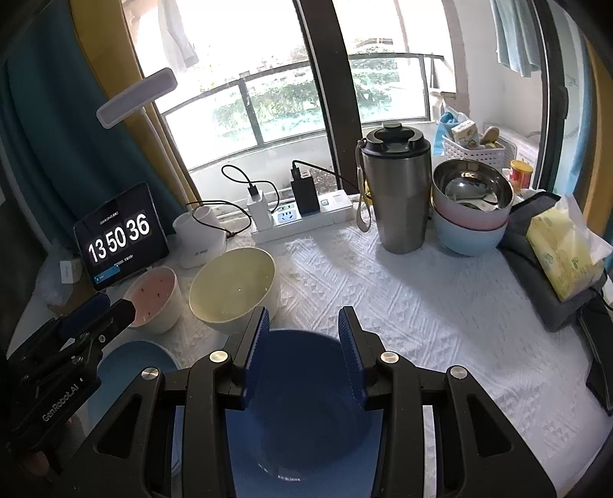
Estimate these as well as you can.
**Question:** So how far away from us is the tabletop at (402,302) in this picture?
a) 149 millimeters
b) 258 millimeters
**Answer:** b)

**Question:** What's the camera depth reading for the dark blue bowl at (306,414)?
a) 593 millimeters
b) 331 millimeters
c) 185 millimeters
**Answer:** c)

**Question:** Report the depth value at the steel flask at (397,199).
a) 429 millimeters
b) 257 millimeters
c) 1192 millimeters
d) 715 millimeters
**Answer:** b)

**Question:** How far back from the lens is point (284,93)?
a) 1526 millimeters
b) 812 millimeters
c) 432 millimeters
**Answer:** a)

